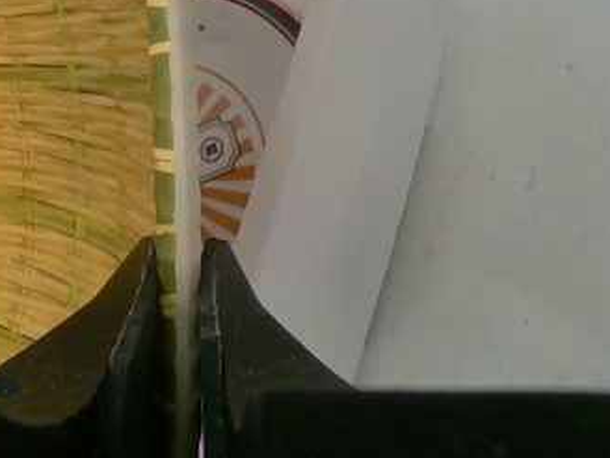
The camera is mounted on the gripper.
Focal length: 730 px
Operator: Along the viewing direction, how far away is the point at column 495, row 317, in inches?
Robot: 13.7 inches
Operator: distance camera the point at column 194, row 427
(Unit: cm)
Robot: 11.9 centimetres
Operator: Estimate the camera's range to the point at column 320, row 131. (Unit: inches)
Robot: 10.1 inches
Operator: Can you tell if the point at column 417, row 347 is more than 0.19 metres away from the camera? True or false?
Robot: true
